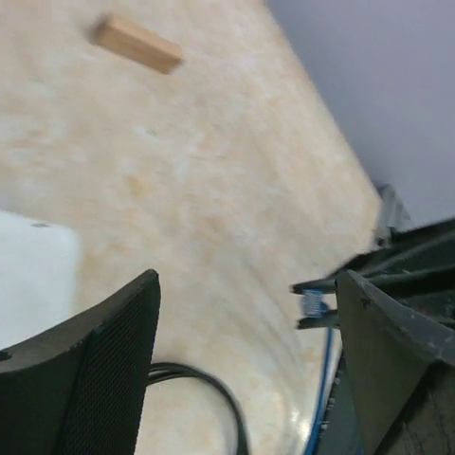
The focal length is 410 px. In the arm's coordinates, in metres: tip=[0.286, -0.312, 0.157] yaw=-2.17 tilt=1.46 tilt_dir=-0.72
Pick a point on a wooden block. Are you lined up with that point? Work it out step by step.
Wooden block: at (129, 40)
Where the gripper would land if lowered vertically: (71, 349)
Offset right in the image ≈ -0.020 m (measured parallel to the ground, though from here the point appears right of the landing spot)
Offset up in the image ≈ 0.240 m
Image right, in the arm's axes = (cos(yaw), sin(yaw)) = (cos(-2.17), sin(-2.17)) = (-0.564, -0.826)
Image up, in the arm's axes = (-sin(yaw), cos(yaw)) = (0.826, -0.564)
Move = offset right · image right + offset up · image up = -0.020 · (-0.564, -0.826) + 0.240 · (0.826, -0.564) = (0.210, -0.119) m
Target = tip + move = (0.286, -0.312) + (0.210, -0.119) = (0.496, -0.431) m
Length of the move = √(0.210² + (-0.119)²) = 0.241 m
Lined up (within 0.02 m)? 0.241 ≥ 0.02, so no
